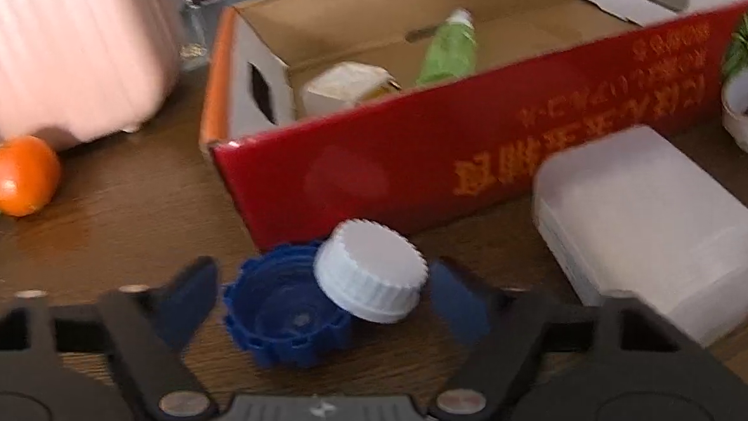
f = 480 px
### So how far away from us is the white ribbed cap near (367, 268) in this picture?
The white ribbed cap near (367, 268) sits about 15.6 cm away.

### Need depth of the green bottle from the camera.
It's 29.4 cm away.

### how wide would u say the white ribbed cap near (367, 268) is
roughly 3.9 cm

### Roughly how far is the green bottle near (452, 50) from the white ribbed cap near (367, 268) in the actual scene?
That's roughly 18.4 cm.

